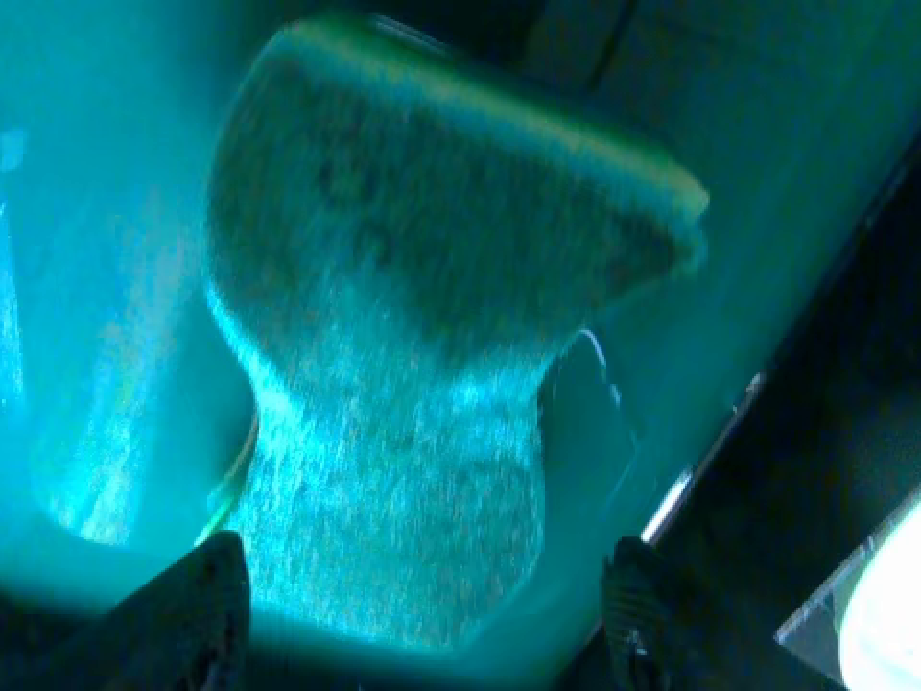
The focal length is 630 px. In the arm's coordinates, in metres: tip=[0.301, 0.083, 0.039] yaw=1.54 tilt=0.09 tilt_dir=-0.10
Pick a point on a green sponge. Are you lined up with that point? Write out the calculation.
Green sponge: at (405, 327)
Where the gripper would land: (422, 464)
Error right in the image: about -0.003 m
Error up in the image: about 0.030 m
Image right, in the arm's axes = (cos(yaw), sin(yaw)) = (cos(1.54), sin(1.54)) = (0.031, 1.000)
Image up, in the arm's axes = (-sin(yaw), cos(yaw)) = (-1.000, 0.031)
Move = error right * image right + error up * image up = -0.003 * (0.031, 1.000) + 0.030 * (-1.000, 0.031) = (-0.030, -0.002) m
New position = tip + move = (0.301, 0.083) + (-0.030, -0.002) = (0.271, 0.081) m
Distance to move = sqrt((-0.030)^2 + (-0.002)^2) = 0.030 m
Lined up (within 0.02 m)? 0.030 >= 0.02, so no
